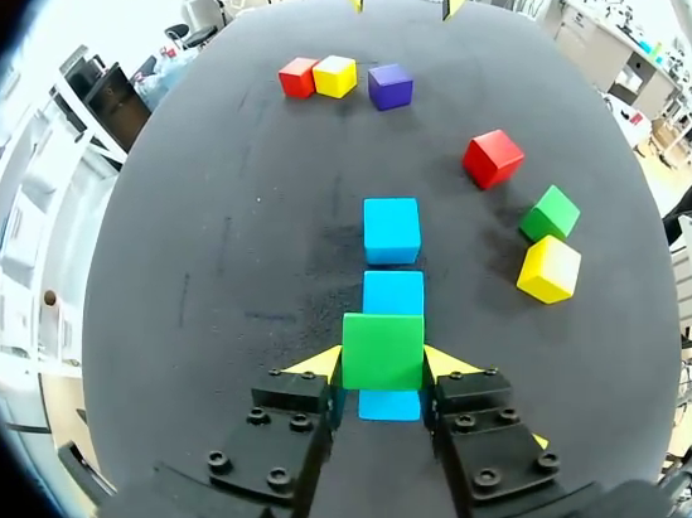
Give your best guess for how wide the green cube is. 3.1 cm.
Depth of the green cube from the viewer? 9.2 cm.
